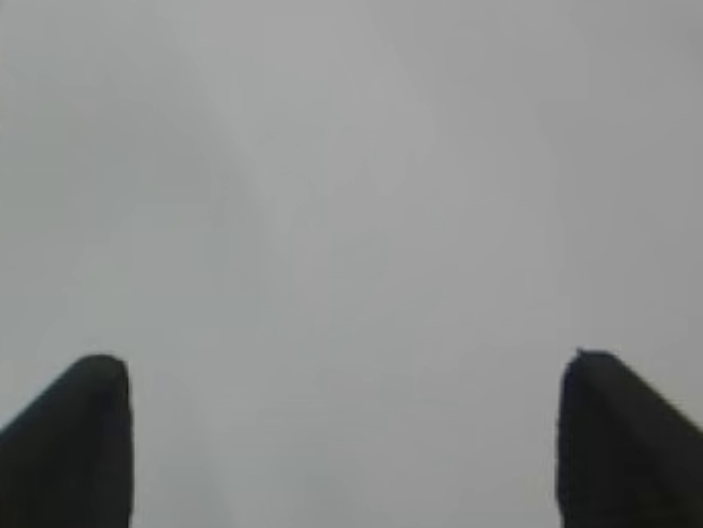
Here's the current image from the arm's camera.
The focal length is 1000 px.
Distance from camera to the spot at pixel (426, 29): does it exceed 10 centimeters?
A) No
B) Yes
B

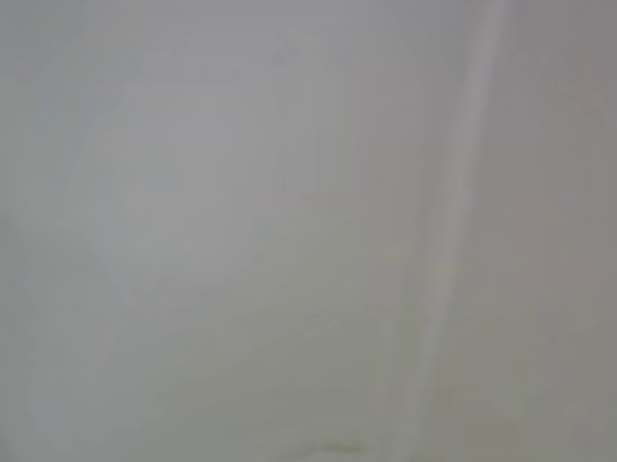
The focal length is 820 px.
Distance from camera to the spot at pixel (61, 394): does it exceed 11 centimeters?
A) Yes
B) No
A

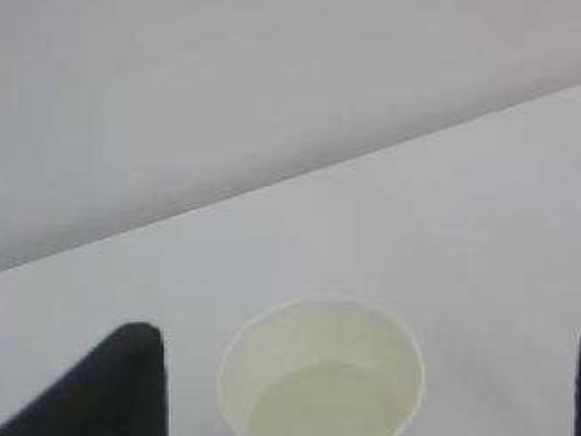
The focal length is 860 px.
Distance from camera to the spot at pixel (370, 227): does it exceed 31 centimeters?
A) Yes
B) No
A

